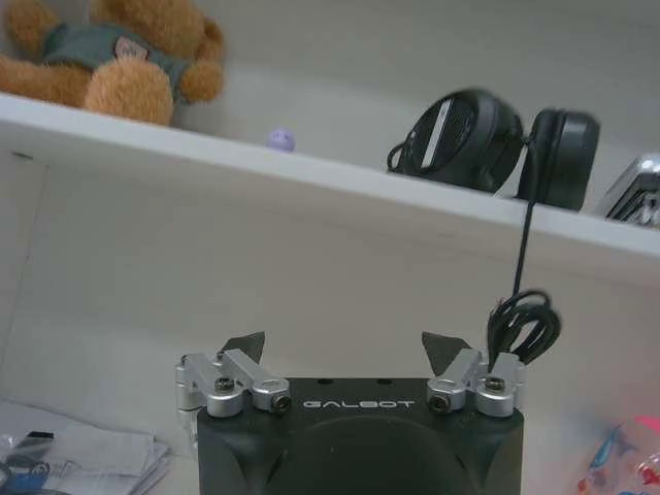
(1) depth check: point <604, 264> vs point <256, 290>, which is farther
Solution: point <256, 290>
(2) Is point <140, 67> more distant from the camera than 8.4 inches? Return a boolean.
Solution: true
(3) Point <60, 349> is how far from the camera? Say it as you would aloud.
Solution: twenty inches
(4) Can you estimate how far point <574, 348> is from point <256, 290>? Say it as you would aloud.
Solution: sixteen inches
(5) For the log: distance between point <43, 163> and point <60, 349>? Say it as you would aloud.
Solution: nine inches
(6) What distance is there between point <604, 264> and point <140, 67>? Say it as you would aloud.
Solution: seventeen inches
(7) what depth is point <574, 348> at
Say it as you would aloud.
Solution: twenty inches
